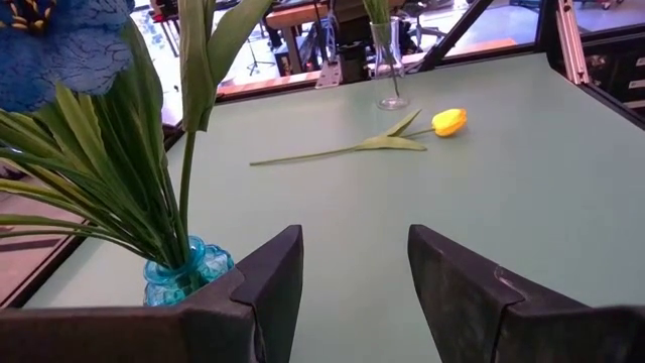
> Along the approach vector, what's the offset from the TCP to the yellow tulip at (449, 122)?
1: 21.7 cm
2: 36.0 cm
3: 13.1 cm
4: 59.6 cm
2
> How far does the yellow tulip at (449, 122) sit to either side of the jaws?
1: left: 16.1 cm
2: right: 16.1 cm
2
